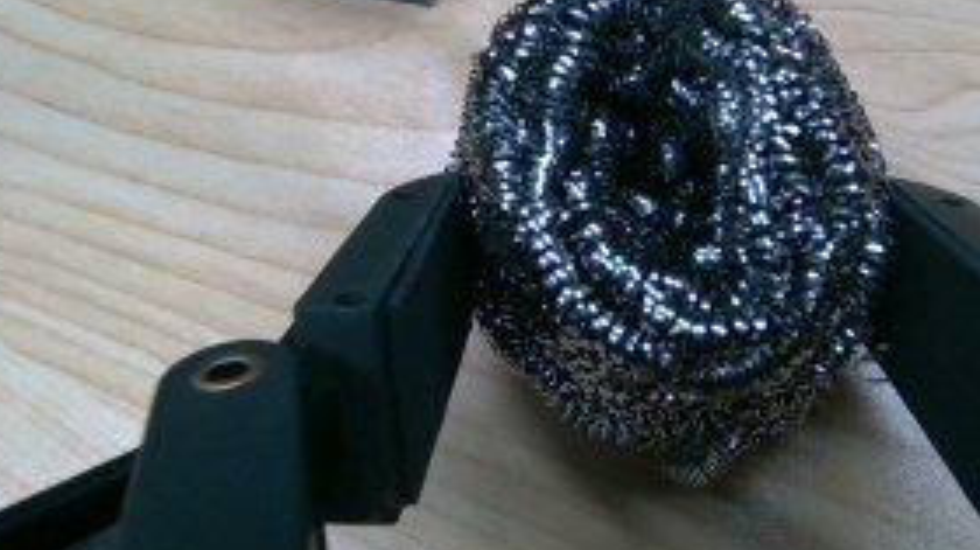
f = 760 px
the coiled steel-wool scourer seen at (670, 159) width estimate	5.2 cm
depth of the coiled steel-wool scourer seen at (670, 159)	8.5 cm
